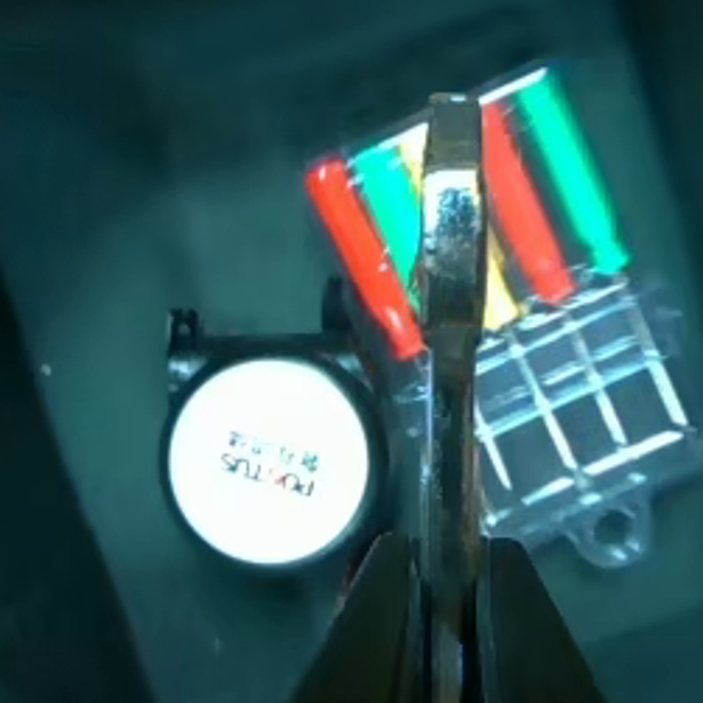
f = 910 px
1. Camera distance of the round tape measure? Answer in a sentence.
That's 19.9 centimetres.
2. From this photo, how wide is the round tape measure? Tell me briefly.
4.6 centimetres or so.
